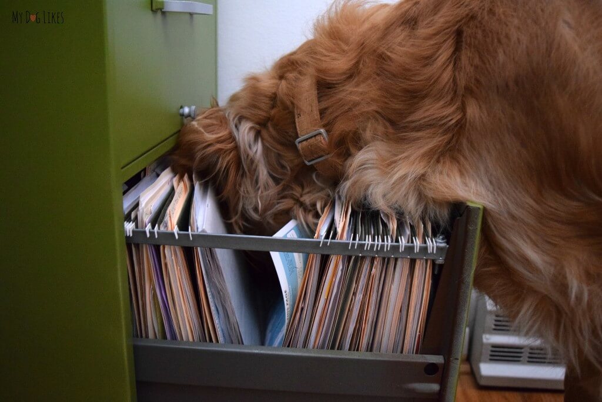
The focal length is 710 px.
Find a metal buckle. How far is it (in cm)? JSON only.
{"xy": [310, 136], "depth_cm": 108.0}
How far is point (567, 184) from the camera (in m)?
0.95
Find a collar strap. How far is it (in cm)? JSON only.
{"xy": [311, 130], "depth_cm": 108.2}
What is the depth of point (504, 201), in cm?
97.5
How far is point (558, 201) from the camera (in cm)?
96.2
